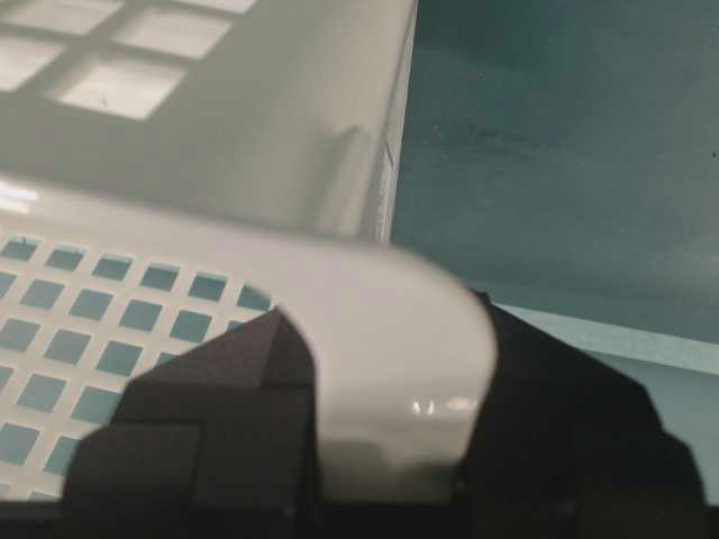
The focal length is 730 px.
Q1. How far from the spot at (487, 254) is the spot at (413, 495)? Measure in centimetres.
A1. Measured in 3D, the distance from the spot at (413, 495) to the spot at (487, 254) is 14.9 centimetres.

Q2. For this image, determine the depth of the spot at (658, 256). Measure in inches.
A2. The distance from the camera to the spot at (658, 256) is 8.6 inches.

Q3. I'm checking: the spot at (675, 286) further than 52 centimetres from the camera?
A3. no

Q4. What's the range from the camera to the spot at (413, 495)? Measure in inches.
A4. From where the picture was taken, the spot at (413, 495) is about 3.8 inches away.

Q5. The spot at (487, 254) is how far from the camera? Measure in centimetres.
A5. The range from the camera to the spot at (487, 254) is 23.6 centimetres.

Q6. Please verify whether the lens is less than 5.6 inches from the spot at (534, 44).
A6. no

